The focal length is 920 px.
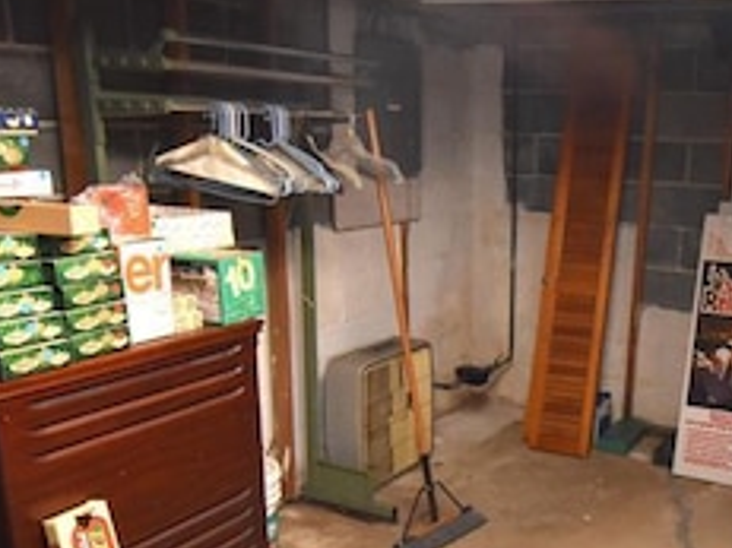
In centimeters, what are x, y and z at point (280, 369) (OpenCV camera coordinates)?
(-32, 40, 382)

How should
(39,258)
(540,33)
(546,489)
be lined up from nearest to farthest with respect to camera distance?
1. (39,258)
2. (546,489)
3. (540,33)

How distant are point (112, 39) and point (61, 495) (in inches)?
64.4

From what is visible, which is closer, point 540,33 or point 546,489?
point 546,489

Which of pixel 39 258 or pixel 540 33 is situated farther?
pixel 540 33

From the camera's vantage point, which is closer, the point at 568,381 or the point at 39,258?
the point at 39,258

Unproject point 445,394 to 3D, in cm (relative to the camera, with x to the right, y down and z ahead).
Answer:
(46, 68, 512)

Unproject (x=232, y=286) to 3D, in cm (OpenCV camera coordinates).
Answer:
(-32, 5, 243)

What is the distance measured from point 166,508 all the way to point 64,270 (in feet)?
2.10

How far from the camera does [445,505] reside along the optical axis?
3.84 meters

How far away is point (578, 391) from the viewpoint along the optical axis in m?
4.46

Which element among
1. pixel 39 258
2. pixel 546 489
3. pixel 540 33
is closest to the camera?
pixel 39 258

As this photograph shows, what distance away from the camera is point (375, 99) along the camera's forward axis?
4.35 meters

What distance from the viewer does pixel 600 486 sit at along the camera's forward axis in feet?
13.1

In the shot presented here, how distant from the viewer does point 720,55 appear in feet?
13.9

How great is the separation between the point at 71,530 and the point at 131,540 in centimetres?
24

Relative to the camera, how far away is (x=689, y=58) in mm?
4335

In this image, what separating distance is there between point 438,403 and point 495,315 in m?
0.59

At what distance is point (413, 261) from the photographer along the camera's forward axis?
4.68 metres

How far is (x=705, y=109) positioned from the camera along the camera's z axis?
170 inches

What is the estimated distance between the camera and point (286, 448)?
3.90 m

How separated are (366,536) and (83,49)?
6.35 ft

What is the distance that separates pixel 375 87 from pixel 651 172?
4.48 feet
